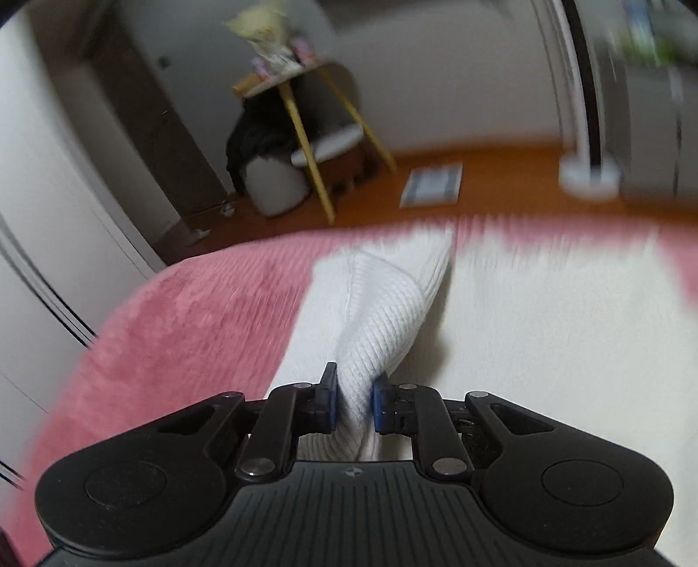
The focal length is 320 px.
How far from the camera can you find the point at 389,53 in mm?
1188

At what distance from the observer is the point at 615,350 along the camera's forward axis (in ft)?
0.59

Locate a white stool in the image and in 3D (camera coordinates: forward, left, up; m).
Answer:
(274, 183), at (1.599, 0.414, 0.580)

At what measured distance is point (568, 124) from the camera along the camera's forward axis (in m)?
1.05

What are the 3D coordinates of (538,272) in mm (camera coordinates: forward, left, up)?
(249, -158, 20)

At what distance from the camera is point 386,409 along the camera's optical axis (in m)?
0.09

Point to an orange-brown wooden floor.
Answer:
[480,192]

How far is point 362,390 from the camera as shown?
116mm

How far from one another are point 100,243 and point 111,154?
205.9 cm

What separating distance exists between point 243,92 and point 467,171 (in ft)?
3.46

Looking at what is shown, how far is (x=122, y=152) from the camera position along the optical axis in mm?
2341

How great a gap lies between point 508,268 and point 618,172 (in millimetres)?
1181

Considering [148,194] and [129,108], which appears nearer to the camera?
[129,108]

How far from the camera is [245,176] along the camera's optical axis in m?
1.60

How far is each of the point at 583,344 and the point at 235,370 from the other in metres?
0.34

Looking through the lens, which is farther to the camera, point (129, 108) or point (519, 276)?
point (129, 108)

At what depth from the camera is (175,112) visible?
1882 millimetres

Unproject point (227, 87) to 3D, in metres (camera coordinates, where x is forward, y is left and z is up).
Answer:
(1.598, 0.776, 1.274)

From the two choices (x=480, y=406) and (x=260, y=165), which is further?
(x=260, y=165)
